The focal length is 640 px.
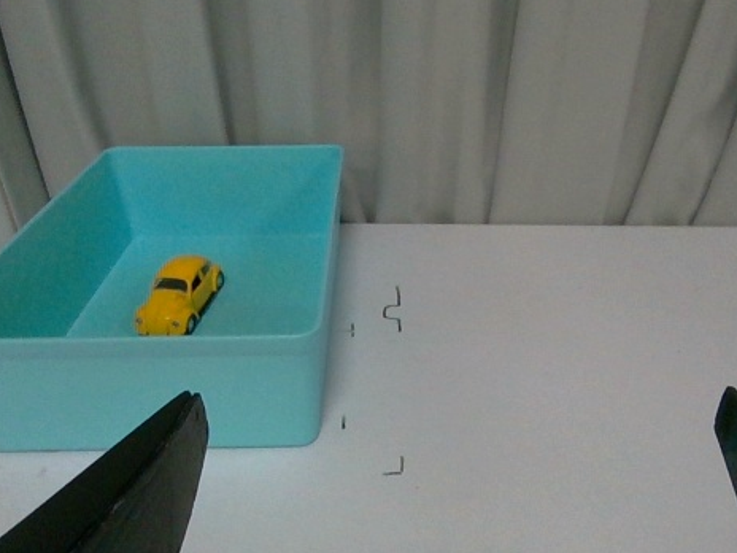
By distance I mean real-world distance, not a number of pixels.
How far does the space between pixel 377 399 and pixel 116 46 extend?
1.290 ft

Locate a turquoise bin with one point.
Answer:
[143, 382]

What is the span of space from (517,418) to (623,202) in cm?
31.5

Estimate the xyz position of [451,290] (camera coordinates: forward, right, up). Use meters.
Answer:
(0.599, 0.079, -0.013)

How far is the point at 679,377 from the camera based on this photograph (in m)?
0.493

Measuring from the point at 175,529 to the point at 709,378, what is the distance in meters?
0.499

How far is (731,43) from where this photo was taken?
55.1cm

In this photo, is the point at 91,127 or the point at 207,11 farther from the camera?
the point at 91,127

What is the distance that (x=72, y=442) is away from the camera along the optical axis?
43.1 cm

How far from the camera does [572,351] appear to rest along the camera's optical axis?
519 millimetres

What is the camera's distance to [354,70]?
590 mm

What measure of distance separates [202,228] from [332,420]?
286 mm

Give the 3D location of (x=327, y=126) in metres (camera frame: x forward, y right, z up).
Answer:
(0.615, -0.039, 0.146)

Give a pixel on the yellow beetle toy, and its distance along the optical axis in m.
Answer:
(181, 293), 0.508 m

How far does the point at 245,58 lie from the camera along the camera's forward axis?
0.583 meters

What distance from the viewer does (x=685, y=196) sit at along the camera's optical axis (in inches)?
25.21

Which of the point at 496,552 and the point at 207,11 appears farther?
the point at 207,11

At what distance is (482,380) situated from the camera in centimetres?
49.0

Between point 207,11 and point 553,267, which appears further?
point 553,267
